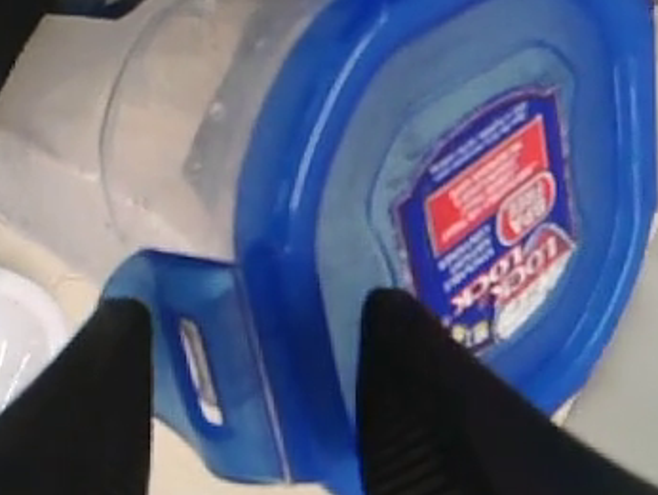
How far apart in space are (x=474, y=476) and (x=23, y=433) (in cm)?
3.8

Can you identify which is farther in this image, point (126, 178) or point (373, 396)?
point (126, 178)

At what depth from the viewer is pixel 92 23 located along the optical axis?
0.154m

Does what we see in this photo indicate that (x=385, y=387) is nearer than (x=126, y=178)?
Yes

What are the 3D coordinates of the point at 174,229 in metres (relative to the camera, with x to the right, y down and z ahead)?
(-0.021, -0.002, 0.128)

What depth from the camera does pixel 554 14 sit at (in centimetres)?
13.5

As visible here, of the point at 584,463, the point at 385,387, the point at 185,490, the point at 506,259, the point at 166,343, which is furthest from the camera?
the point at 185,490

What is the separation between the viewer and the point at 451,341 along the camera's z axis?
0.104m

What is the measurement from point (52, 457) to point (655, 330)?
1.695ft

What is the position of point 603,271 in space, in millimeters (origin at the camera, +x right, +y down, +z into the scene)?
(46, 4, 167)

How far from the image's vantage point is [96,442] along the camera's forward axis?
0.270 ft

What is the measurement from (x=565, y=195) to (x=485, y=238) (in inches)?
0.75

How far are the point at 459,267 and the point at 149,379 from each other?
0.051 m

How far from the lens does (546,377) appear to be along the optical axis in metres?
0.163

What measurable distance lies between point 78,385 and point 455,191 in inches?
2.51

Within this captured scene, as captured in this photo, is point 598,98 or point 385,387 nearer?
point 385,387

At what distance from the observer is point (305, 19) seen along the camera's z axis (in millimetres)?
115

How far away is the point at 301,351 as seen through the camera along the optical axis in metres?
0.119

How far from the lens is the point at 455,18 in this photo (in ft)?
0.398

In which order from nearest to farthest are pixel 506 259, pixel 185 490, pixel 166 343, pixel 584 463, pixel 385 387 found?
pixel 584 463, pixel 385 387, pixel 166 343, pixel 506 259, pixel 185 490

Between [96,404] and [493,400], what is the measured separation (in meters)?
0.037

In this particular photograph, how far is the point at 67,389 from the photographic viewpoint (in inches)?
3.54

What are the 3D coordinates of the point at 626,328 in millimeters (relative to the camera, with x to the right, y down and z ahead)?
(166, 44, 562)
